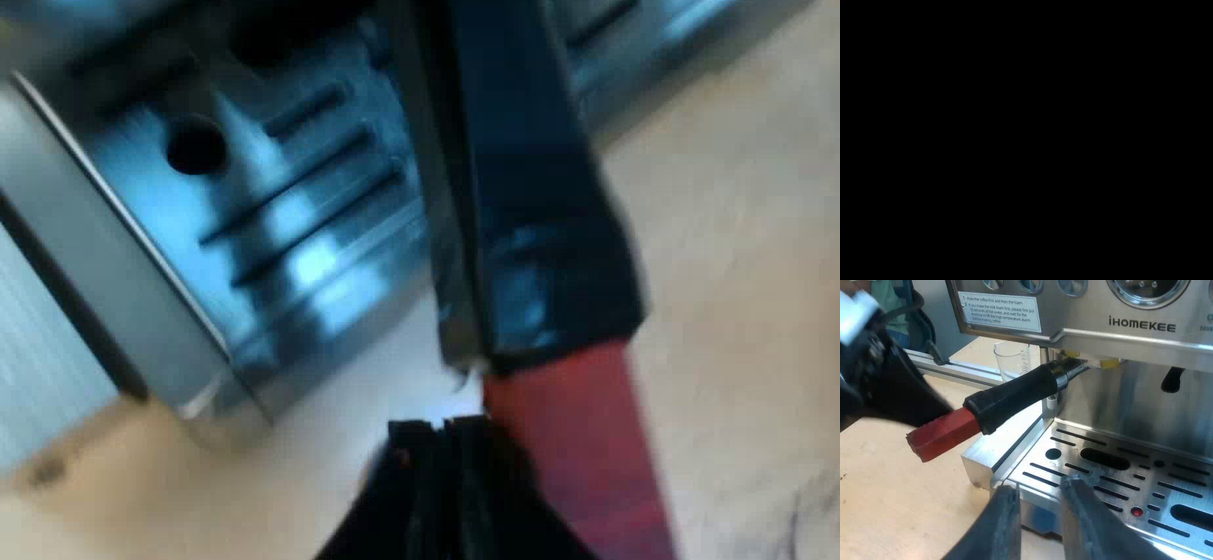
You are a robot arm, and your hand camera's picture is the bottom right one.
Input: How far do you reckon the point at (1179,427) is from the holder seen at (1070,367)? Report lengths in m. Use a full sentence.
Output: As the crow flies, the point at (1179,427) to the holder seen at (1070,367) is 0.152 m.
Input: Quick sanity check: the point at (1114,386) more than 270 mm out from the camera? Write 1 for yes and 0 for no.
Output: 1
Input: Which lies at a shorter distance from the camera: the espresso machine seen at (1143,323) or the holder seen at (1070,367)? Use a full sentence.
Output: Of the espresso machine seen at (1143,323) and the holder seen at (1070,367), the one in front from the camera's view is the espresso machine.
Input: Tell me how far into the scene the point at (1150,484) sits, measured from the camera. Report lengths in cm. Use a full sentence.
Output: The camera is separated from the point at (1150,484) by 36.1 cm.
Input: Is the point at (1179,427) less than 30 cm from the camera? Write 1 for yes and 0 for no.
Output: 0
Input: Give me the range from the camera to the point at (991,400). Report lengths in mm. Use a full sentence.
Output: Relative to the camera, the point at (991,400) sits at a depth of 265 mm.
